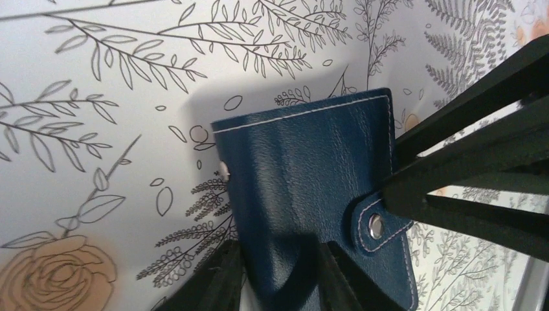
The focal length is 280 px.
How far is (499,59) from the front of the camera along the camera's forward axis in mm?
199

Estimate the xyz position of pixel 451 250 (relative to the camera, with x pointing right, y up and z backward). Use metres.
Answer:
(0.109, -0.059, -0.172)

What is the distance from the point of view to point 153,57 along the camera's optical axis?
0.276ft

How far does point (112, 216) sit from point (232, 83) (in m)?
0.056

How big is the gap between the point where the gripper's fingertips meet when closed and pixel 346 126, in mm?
51

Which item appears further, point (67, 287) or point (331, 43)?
point (331, 43)

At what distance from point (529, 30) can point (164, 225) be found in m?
0.302

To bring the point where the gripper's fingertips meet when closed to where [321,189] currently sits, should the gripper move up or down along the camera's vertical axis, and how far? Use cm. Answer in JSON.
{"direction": "up", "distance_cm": 2.3}

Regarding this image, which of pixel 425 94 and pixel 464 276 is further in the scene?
pixel 464 276

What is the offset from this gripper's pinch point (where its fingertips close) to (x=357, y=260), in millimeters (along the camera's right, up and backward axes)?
(29, -5, -9)

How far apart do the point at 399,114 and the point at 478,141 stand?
2.33 inches

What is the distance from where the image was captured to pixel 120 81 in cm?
8.0

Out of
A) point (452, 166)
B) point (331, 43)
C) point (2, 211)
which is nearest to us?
point (2, 211)

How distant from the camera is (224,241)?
9.1 cm

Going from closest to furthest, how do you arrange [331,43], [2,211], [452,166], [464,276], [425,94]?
[2,211]
[452,166]
[331,43]
[425,94]
[464,276]

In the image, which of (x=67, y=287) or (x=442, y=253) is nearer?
(x=67, y=287)

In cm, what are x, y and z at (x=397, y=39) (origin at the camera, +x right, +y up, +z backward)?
(6.2, 5.8, -14.1)

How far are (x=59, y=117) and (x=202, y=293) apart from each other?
59 mm

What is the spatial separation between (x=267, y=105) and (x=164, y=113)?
0.120 feet

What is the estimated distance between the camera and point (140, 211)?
8.3 centimetres

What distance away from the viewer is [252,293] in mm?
99

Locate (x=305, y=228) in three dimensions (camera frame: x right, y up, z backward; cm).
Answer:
(1.0, -2.4, -9.2)

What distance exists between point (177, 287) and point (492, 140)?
0.107 m

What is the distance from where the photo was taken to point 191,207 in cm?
9.1

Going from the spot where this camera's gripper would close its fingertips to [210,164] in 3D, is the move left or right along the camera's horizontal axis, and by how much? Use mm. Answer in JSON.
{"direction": "left", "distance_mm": 24}

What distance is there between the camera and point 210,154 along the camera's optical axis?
9.4cm

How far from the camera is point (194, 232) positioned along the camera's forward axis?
0.092m
